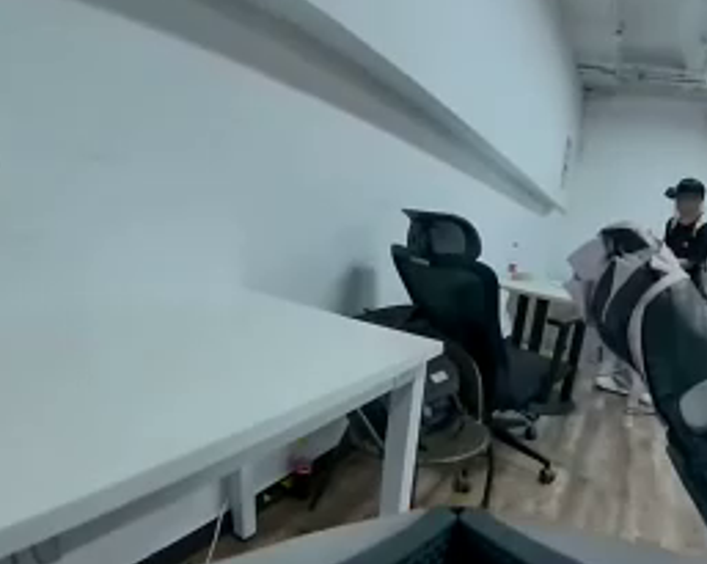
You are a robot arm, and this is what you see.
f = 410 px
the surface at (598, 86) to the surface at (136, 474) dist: 5404 mm
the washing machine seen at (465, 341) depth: No washing machine in view
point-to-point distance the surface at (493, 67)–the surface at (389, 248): 1093 mm
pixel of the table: (97, 383)
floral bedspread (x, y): Not in this picture
